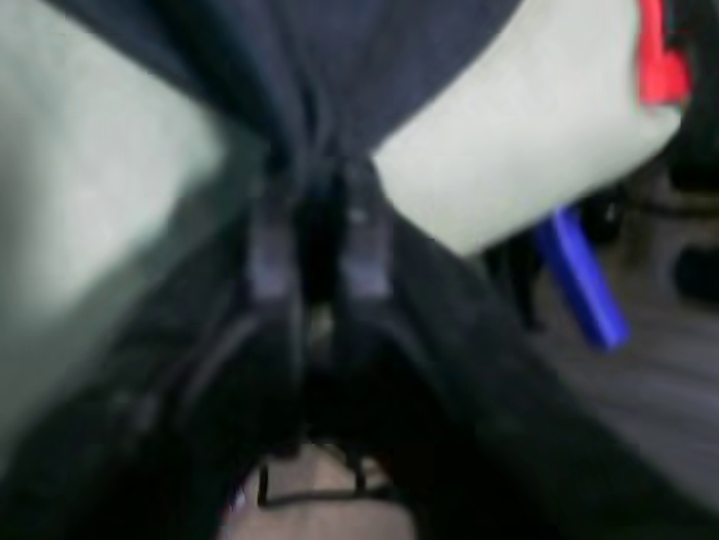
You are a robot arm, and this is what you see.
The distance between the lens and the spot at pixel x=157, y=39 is 10.0 centimetres.
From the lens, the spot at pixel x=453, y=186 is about 13.9 centimetres away.
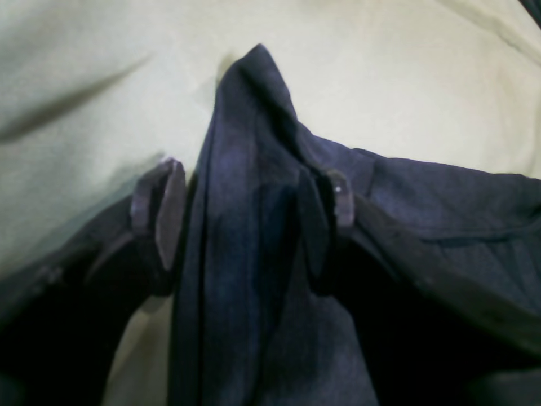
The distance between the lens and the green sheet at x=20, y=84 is 10.1 centimetres.
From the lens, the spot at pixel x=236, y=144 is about 12.4 centimetres away.
